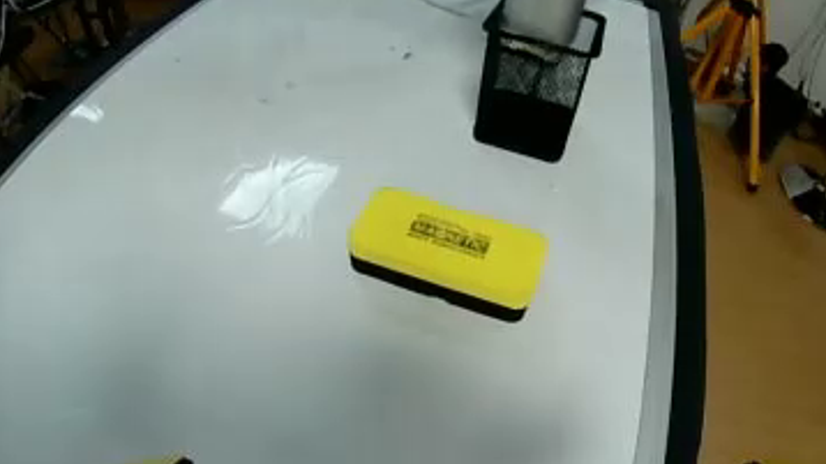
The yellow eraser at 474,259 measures 5.2 cm across.
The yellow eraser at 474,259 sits 27.1 cm from the camera.
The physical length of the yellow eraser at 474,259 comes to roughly 11.0 cm.
